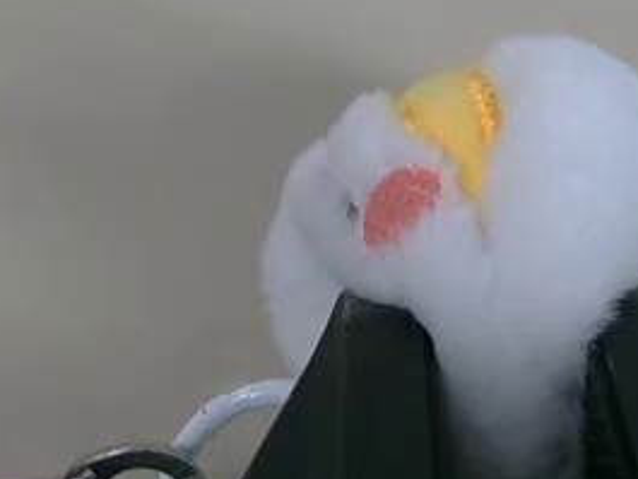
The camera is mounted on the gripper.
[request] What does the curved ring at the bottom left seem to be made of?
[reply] It seems to be made of metal, partly coated in white.
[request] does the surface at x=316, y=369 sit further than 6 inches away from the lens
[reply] No
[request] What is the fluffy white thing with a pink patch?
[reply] A plush charm
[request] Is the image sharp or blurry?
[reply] Blurry
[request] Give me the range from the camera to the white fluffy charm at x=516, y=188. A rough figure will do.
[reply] Approx. 3 inches
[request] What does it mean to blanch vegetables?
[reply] Boil briefly, then chill in ice water
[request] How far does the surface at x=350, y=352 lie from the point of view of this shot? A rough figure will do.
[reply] Approx. 3 inches
